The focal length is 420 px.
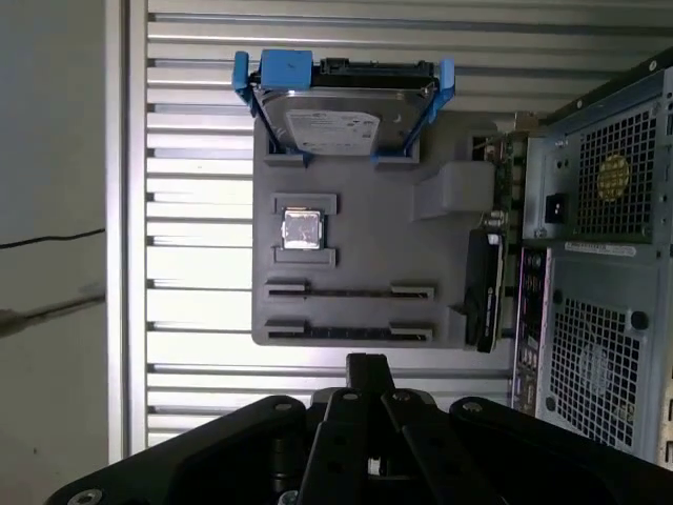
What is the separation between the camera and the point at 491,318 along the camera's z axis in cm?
30.3

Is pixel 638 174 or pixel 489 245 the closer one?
pixel 638 174

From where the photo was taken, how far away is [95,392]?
1.172 metres

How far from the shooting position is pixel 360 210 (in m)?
0.366

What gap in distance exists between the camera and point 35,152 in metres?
1.154

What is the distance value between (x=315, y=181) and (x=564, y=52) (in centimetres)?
25.1

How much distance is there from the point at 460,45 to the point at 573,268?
0.219 metres

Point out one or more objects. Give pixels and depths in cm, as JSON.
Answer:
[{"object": "ram", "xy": [347, 334], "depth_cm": 36.8}, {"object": "hard drive", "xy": [337, 120], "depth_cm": 26.2}, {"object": "small square chip", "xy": [303, 226], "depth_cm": 35.5}, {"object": "card", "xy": [485, 289], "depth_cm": 30.2}, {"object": "grey holder", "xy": [369, 243], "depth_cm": 36.7}]

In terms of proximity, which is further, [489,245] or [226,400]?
[226,400]

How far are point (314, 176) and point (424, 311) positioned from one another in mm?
154

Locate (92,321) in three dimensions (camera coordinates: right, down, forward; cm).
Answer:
(-69.2, 18.0, 116.1)

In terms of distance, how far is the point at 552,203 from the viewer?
1.135 feet

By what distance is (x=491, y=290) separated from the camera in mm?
301

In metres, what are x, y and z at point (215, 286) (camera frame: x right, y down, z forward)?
(-0.111, 0.027, 0.376)

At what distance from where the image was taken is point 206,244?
374 millimetres

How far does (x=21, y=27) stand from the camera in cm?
113.0

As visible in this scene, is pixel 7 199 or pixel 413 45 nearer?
pixel 413 45

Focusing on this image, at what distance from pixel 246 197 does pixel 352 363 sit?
0.254 meters
